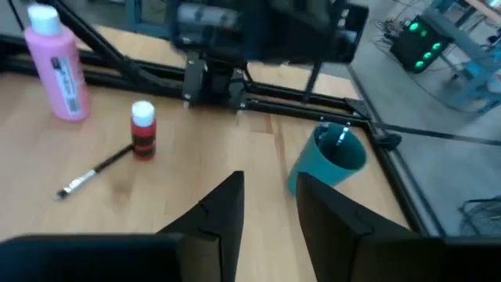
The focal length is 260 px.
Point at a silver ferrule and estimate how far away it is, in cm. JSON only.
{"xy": [75, 184], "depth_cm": 33.6}
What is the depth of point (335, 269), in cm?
7.1
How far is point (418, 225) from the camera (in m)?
0.444
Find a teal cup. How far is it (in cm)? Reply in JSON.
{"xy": [326, 165], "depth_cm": 34.3}
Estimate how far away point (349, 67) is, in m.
2.655
